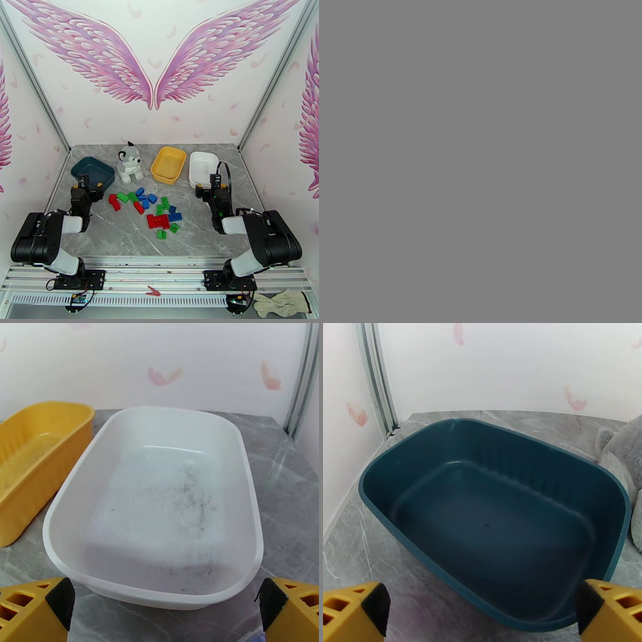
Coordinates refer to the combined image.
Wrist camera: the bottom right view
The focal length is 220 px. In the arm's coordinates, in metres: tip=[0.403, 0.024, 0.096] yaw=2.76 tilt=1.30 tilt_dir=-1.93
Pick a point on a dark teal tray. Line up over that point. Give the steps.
Dark teal tray: pixel (489, 527)
Going straight down, the gripper lands at: (489, 610)
Offset right in the picture: about -0.001 m
Offset up in the picture: about 0.104 m
Picture right, in the arm's axes = (cos(yaw), sin(yaw)) = (cos(2.76), sin(2.76)) = (-0.928, 0.372)
Picture up, in the arm's axes = (-sin(yaw), cos(yaw)) = (-0.372, -0.928)
Move = offset right * picture right + offset up * picture up = -0.001 * (-0.928, 0.372) + 0.104 * (-0.372, -0.928) = (-0.038, -0.097) m
New position = tip + move = (0.403, 0.024) + (-0.038, -0.097) = (0.365, -0.073) m
Distance to move = sqrt((-0.038)^2 + (-0.097)^2) = 0.104 m
Lined up before the move (within 0.02 m)? 0.104 >= 0.02, so no
